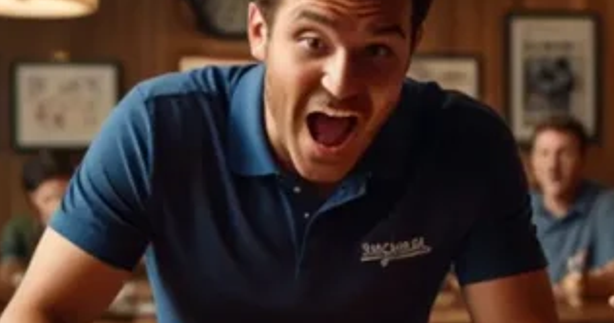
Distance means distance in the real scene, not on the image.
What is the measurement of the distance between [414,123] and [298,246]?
0.27m

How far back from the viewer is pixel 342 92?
1.69m

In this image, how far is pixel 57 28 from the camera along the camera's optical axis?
24.2 ft

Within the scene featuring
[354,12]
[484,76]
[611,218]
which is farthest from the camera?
[484,76]

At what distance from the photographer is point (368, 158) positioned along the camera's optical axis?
194 cm

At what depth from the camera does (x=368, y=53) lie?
1.71 m

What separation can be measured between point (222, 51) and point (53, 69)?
3.13 feet

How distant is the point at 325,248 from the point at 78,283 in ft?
1.18

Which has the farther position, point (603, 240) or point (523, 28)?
point (523, 28)

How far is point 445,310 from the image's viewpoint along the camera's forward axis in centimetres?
461

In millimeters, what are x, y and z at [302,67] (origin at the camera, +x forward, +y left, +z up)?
(1723, 6, 124)

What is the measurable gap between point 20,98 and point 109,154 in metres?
5.58

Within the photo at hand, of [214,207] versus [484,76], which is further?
[484,76]

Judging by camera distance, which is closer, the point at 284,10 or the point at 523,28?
the point at 284,10

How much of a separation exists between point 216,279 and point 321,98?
0.35 metres

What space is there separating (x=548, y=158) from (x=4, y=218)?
356cm

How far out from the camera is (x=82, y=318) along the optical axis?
1.90 metres

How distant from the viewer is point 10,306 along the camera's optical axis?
1.89m

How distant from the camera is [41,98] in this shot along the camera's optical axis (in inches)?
290

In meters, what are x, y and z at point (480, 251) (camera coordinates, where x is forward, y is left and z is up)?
(1.99, -0.27, -0.14)

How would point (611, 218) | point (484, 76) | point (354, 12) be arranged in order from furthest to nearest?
1. point (484, 76)
2. point (611, 218)
3. point (354, 12)

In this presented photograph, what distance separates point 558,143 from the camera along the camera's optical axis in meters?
5.00

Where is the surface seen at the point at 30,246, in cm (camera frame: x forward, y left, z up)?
(589, 125, -38)
